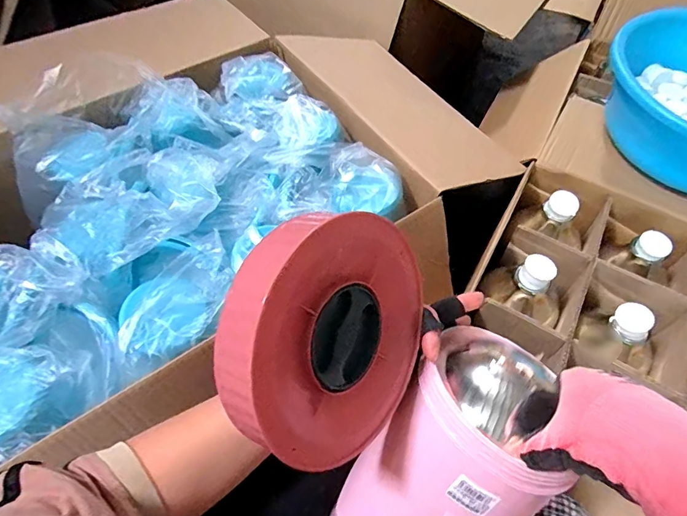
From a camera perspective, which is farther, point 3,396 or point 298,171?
point 298,171

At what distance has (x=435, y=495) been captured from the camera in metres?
0.301

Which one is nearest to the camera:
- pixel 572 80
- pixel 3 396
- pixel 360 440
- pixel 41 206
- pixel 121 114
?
pixel 360 440

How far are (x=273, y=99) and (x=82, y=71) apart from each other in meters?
0.274

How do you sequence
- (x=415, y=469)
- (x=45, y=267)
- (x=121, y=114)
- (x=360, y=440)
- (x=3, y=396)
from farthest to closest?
(x=121, y=114) > (x=45, y=267) > (x=3, y=396) > (x=415, y=469) > (x=360, y=440)

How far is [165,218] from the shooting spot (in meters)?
0.529

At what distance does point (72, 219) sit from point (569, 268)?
0.707 m

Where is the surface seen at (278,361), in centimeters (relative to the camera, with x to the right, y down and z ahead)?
(-3.3, 5.4, 22.0)

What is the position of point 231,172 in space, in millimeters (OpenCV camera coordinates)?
(-159, -123, 627)

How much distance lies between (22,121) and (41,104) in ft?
0.122

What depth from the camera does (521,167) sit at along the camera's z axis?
0.702m

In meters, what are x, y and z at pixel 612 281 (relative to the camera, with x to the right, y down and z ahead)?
(0.398, 0.035, 0.585)

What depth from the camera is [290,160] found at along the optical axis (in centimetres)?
64.7

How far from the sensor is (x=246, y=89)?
734 mm

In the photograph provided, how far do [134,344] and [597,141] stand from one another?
0.793 meters

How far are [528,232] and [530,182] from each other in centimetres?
12.1

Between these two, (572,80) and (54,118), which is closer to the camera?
(54,118)

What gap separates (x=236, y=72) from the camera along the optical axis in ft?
2.481

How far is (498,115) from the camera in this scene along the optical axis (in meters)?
0.957

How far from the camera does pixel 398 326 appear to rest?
30.5 centimetres

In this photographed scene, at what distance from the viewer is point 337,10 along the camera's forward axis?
3.497 feet

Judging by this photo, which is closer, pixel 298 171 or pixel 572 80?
pixel 298 171

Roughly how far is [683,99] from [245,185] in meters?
0.788
